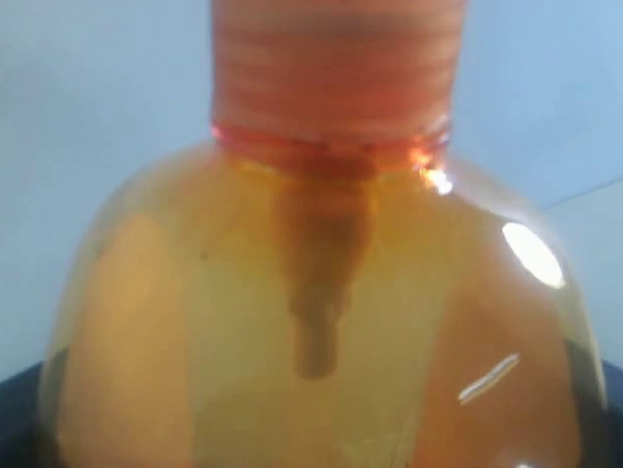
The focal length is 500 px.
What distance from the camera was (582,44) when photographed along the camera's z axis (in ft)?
2.358

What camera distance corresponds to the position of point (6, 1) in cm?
38.4

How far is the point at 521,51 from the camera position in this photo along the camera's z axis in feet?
2.175

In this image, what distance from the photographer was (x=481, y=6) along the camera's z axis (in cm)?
59.6

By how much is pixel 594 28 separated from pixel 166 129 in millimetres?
625

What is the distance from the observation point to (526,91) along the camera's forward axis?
704mm

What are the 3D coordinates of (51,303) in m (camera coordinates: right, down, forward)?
(-0.249, 0.067, 0.492)

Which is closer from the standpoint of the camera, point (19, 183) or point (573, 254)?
point (19, 183)

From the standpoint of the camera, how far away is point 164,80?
0.469 m

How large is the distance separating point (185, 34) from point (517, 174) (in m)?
0.542

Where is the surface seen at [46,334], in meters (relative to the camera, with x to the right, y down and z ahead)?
(-0.258, 0.097, 0.500)

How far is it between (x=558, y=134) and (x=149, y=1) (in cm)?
63.4

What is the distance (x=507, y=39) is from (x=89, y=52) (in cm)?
49.9

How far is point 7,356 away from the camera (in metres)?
0.488

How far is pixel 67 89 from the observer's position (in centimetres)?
43.0

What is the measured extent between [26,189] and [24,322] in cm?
13.1

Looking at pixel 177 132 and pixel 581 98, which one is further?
pixel 581 98

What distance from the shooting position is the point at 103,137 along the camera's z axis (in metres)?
0.460

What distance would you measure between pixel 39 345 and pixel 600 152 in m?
0.881

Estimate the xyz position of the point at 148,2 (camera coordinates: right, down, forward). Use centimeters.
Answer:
(-14.4, -20.5, 43.9)

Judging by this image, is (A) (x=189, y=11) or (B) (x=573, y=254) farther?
(B) (x=573, y=254)
